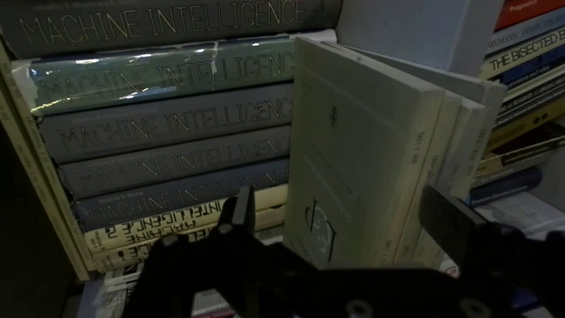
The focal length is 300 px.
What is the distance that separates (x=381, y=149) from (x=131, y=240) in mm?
281

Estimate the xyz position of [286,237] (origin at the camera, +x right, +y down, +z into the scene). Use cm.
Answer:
(1.0, 9.4, 36.2)

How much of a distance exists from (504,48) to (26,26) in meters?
0.454

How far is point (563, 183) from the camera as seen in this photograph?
1.484ft

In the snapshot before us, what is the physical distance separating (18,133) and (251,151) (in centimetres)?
19.1

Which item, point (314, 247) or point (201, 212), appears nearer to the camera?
point (314, 247)

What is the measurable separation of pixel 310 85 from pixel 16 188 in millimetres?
388

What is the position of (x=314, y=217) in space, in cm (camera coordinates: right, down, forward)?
(3.2, 5.3, 26.8)

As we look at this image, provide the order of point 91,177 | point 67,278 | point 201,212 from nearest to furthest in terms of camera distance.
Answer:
1. point 91,177
2. point 201,212
3. point 67,278

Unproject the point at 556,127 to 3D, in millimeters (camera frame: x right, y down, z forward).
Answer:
(398, -44, 432)

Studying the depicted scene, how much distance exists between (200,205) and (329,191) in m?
0.159

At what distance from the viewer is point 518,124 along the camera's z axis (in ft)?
1.308

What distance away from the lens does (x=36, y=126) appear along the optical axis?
24.6 centimetres

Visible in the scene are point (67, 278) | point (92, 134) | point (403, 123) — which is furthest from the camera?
point (67, 278)

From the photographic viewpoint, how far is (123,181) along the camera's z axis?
0.940 ft

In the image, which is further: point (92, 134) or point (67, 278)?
point (67, 278)

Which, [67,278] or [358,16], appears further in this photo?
[67,278]

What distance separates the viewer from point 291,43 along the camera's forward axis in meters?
0.261

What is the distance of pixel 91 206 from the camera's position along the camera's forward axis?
29.0 cm

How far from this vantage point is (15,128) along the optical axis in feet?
0.779

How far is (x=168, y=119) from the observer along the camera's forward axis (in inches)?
10.45

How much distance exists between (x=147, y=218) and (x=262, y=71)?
192 mm

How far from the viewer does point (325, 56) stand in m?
0.210
